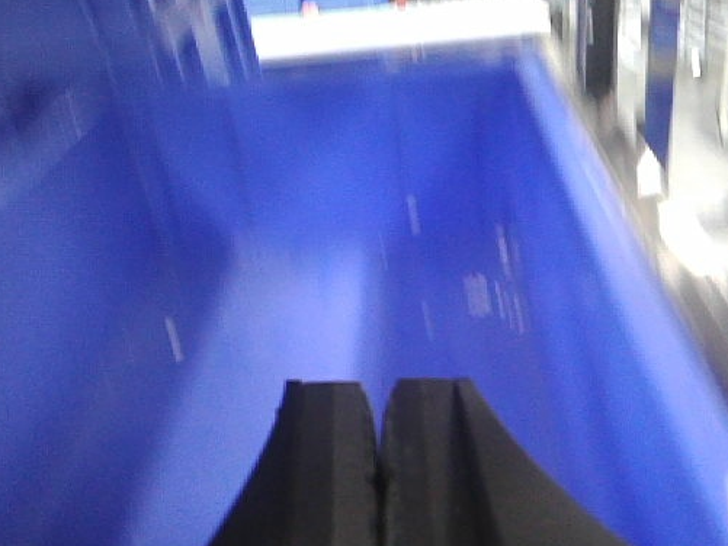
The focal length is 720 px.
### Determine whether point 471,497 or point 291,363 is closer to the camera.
point 471,497

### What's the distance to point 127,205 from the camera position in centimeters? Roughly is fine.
59 centimeters

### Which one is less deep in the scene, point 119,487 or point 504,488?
point 504,488

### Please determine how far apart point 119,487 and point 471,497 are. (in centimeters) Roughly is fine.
39 centimeters

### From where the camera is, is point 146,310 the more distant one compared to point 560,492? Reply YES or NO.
YES

